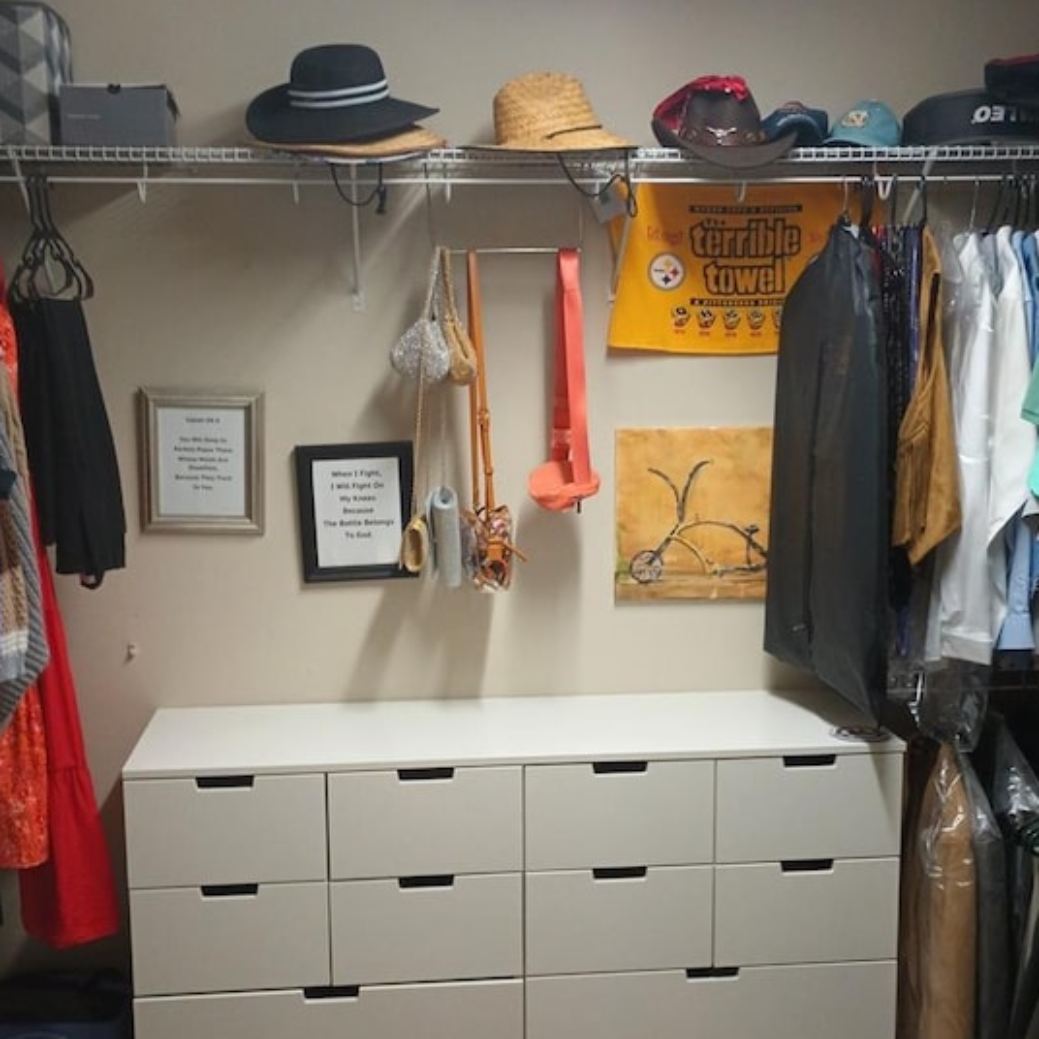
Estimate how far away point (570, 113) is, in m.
2.367
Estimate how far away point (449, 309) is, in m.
2.500
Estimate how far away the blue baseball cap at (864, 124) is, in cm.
243.6
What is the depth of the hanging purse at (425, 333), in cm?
246.9
